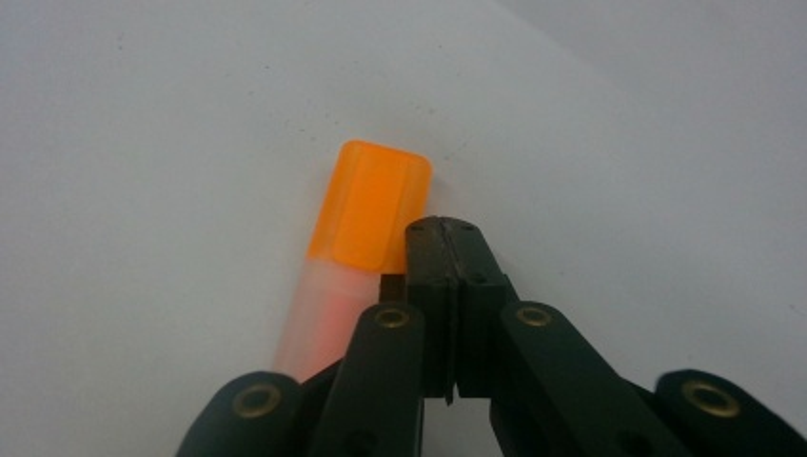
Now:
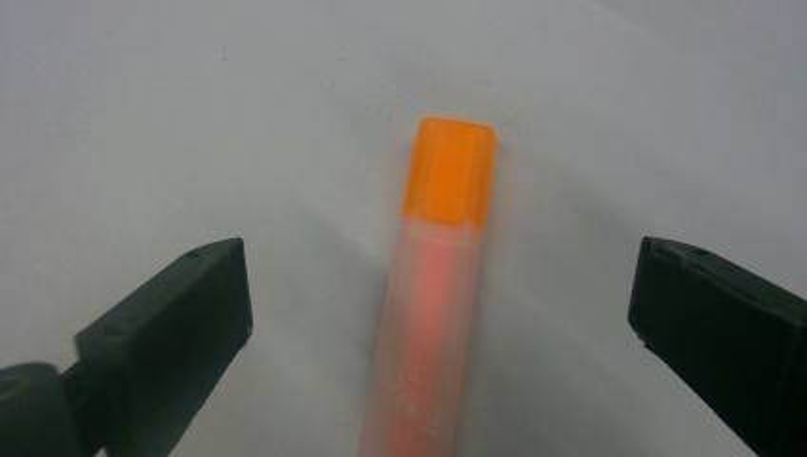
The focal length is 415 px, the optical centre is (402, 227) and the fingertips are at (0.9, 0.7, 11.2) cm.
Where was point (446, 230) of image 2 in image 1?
[358, 278]
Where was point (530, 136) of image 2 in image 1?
[472, 174]
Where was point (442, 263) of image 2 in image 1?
[348, 320]
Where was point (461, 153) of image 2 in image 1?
[387, 185]
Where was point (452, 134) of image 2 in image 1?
[378, 162]
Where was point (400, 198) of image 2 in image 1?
[309, 234]
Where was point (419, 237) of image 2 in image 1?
[325, 284]
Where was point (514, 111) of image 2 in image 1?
[457, 145]
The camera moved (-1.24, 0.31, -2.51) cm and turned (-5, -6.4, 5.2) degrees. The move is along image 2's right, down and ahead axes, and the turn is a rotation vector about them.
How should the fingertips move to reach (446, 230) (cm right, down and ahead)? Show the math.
Match in image 1: (358, 278)
Lens distortion: small
With the camera's turn undone = (358, 278) rotated by (5, 6.4, -5.2) degrees = (408, 243)
Parallax in x = 408 − 446 = -38 px
Pixels from centre = 408 − 402 = 6 px
Depth = (focal length × move right − pixels from centre × move ahead) / parallax = (415 × (-1.24) − 6 × (-2.51)) / (-38) = (-514.6 − (-15.06)) / (-38) = -499.54 / (-38) = 13.1 cm
Right of the camera = (x − centre x) × depth / focal length = (446 − 402) × 13.1 / 415 = 1.4 cm
Down from the camera = (y − centre y) × depth / focal length = (230 − 227) × 13.1 / 415 = 0.1 cm
From the fingertips = (right, down, depth) − fingertips = (1.4, 0.1, 13.1) − (0.9, 0.7, 11.2) = (0.5, -0.6, 1.9) cm
Between the fingers? no
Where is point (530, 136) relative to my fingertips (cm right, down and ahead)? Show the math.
Match in image 1: (472, 174)
Lens distortion: small
With the camera's turn undone = (472, 174) rotated by (5, 6.4, -5.2) degrees = (515, 126)
Parallax in x = 515 − 530 = -15 px
Pixels from centre = 515 − 402 = 113 px
Depth = (focal length × move right − pixels from centre × move ahead) / parallax = (415 × (-1.24) − 113 × (-2.51)) / (-15) = (-514.6 − (-283.63)) / (-15) = -230.97 / (-15) = 15.4 cm
Right of the camera = (x − centre x) × depth / focal length = (530 − 402) × 15.4 / 415 = 4.7 cm
Down from the camera = (y − centre y) × depth / focal length = (136 − 227) × 15.4 / 415 = -3.4 cm
From the fingertips = (right, down, depth) − fingertips = (4.7, -3.4, 15.4) − (0.9, 0.7, 11.2) = (3.8, -4.1, 4.2) cm
Between the fingers? no
